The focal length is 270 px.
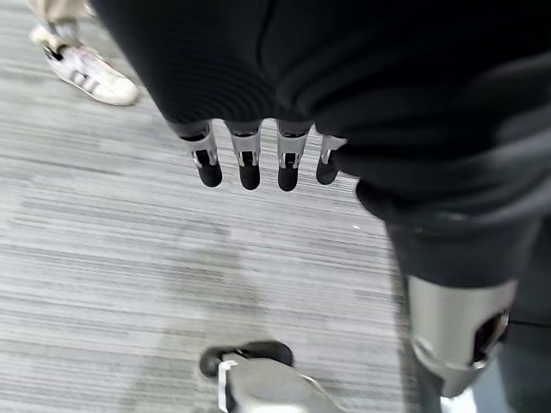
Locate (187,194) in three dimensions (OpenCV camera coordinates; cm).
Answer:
(-23.9, -7.2, 67.9)

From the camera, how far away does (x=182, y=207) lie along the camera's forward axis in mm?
662

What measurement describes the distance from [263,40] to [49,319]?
69.0 cm

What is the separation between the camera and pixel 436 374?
0.09m

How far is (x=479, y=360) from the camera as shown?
79 millimetres

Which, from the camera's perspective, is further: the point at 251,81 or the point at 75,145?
the point at 75,145

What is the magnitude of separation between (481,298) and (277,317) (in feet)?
1.87

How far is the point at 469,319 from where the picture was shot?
0.07 m

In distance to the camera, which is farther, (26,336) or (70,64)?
(70,64)

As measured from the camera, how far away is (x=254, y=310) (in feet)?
1.94

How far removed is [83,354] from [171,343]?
0.16 meters

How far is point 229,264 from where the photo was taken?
623 millimetres

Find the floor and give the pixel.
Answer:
(102, 259)

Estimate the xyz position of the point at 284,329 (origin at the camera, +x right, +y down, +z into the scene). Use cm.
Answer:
(0.7, 23.4, 58.6)

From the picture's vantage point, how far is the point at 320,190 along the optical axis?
2.461 feet

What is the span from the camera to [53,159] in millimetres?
662

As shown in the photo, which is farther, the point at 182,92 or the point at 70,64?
the point at 70,64

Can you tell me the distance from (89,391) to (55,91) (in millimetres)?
778
